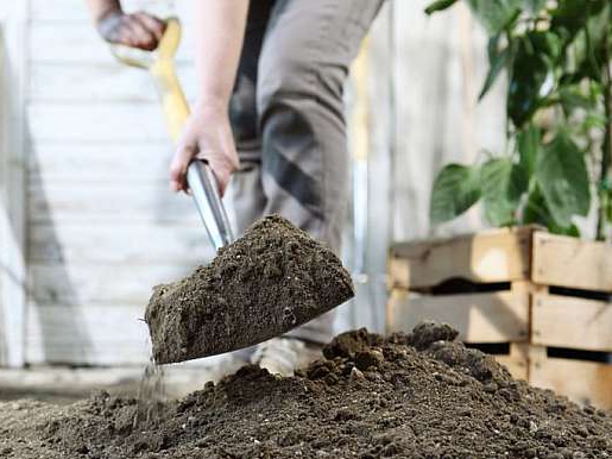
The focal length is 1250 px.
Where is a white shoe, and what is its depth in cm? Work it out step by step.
Location: (285, 356)
Endpoints: (251, 360), (321, 352)
Span in the image = sqrt((321 - 251)^2 + (360 - 352)^2) = 70 px
True span ≈ 13.7 cm
Depth = focal length * true span / span in the image = 1250 * 13.7 / 70 = 244.6 cm
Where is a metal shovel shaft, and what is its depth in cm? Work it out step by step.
Location: (209, 203)
Endpoints: (194, 161), (225, 245)
Span in the image = sqrt((225 - 194)^2 + (245 - 161)^2) = 90 px
True span ≈ 16.2 cm
Depth = focal length * true span / span in the image = 1250 * 16.2 / 90 = 225.0 cm
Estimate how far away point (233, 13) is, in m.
2.320
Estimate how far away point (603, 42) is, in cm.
308.6
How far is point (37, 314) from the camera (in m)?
4.627
